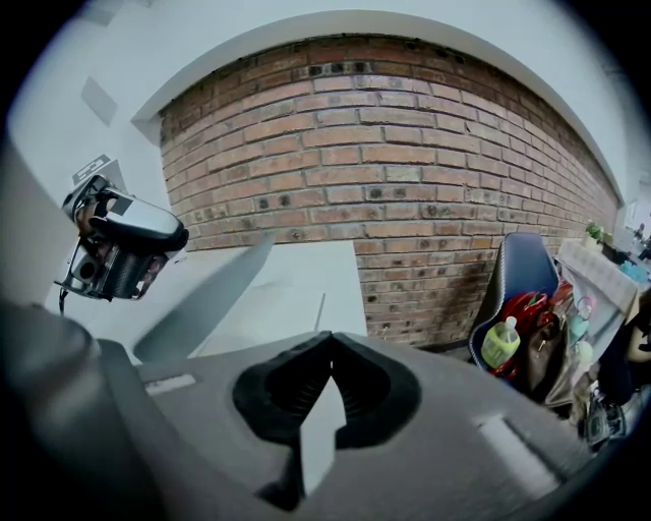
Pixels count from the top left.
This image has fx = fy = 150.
Query: Which is farther away in this picture, the spot at (227, 165) or the lifted cover seen at (202, 298)? Answer in a sentence.
Result: Of the spot at (227, 165) and the lifted cover seen at (202, 298), the one with the larger depth is the spot at (227, 165).
Query: Which is farther away in this picture, the pages seen at (296, 296) or the spot at (348, 270)? Answer in a sentence.
Result: Of the pages seen at (296, 296) and the spot at (348, 270), the one with the larger depth is the spot at (348, 270).
Query: Which is farther away in this picture, the spot at (426, 156) or the spot at (193, 305)? Answer in a sentence.
Result: Of the spot at (426, 156) and the spot at (193, 305), the one with the larger depth is the spot at (426, 156).
Query: Which is farther away in this picture, the spot at (303, 305) or the spot at (349, 200)? Answer in a sentence.
Result: Of the spot at (303, 305) and the spot at (349, 200), the one with the larger depth is the spot at (349, 200).
Query: Can you tell how far the spot at (380, 147) is from the camera? Answer in a sentence.
Result: From where the picture was taken, the spot at (380, 147) is about 38.8 centimeters away.
Query: Tell me how far it is between the pages seen at (296, 296) and the spot at (193, 305). Answer in a sentence.
Result: The distance separating the pages seen at (296, 296) and the spot at (193, 305) is roughly 22.3 centimeters.
Query: Estimate the real-world distance between the spot at (349, 200) and the lifted cover seen at (202, 298). Answer in a sentence.
Result: The distance of the spot at (349, 200) from the lifted cover seen at (202, 298) is about 47.2 centimeters.
